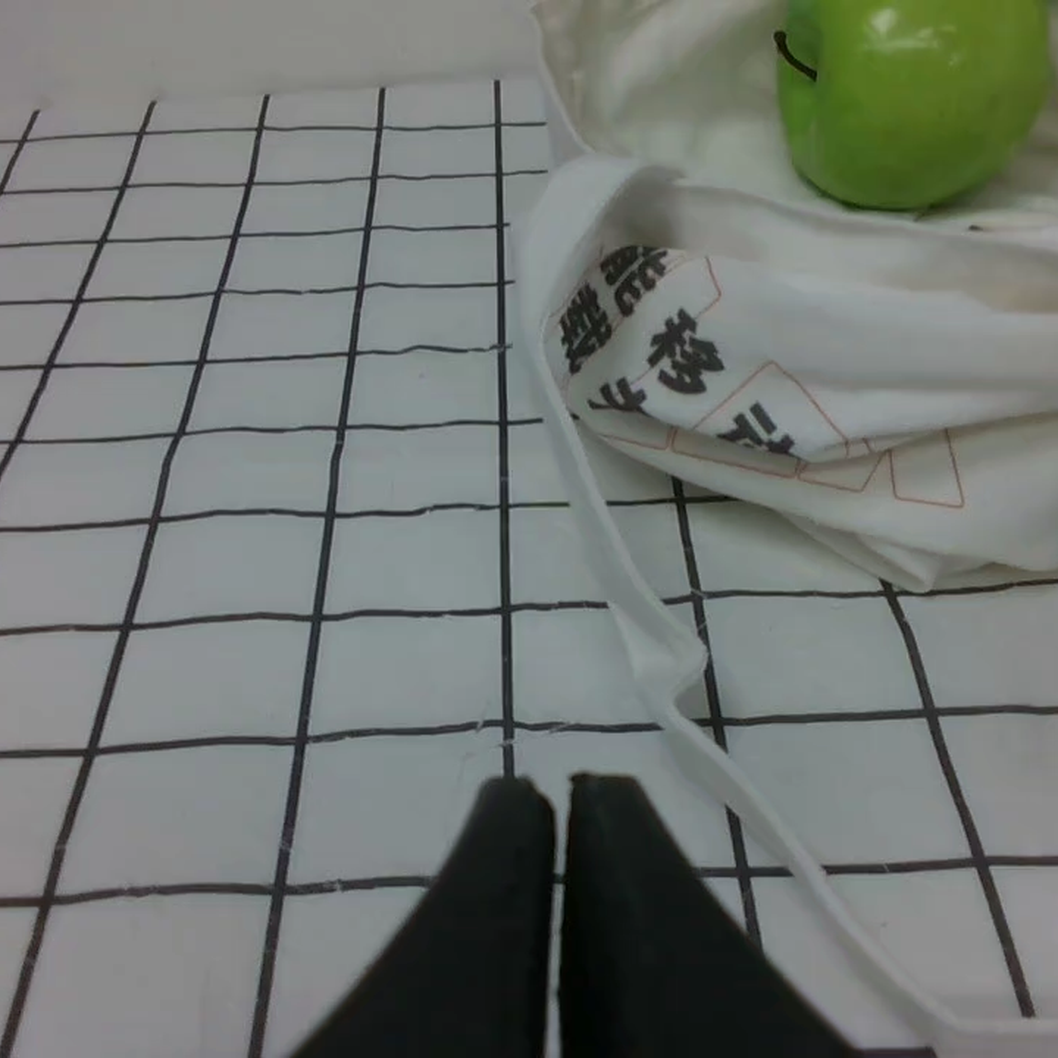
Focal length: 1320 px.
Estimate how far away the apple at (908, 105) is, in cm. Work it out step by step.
True size ≈ 6.8 cm
Edge pixels: (779, 105), (1042, 105)
Size in the image = 1042 − 779 = 263 px
Distance = focal length × true size ÷ size in the image = 1320 × 6.8 ÷ 263 = 34.1 cm
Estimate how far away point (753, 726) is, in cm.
29.5
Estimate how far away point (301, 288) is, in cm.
43.6
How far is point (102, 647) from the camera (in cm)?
31.7
